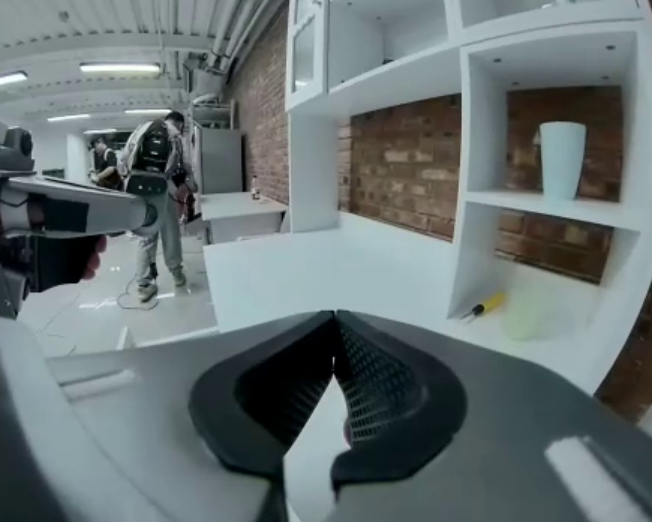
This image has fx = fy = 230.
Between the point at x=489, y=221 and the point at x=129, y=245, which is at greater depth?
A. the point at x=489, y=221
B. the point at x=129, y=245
B
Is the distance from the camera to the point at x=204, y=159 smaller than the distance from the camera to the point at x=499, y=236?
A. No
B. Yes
A
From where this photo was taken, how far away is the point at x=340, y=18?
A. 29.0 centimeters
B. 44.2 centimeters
B
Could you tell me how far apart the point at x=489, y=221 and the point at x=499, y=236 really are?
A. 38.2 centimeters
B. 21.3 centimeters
B
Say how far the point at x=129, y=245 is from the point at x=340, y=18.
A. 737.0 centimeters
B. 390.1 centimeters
B
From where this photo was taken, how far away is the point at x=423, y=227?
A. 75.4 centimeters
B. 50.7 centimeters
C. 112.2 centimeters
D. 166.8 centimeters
A
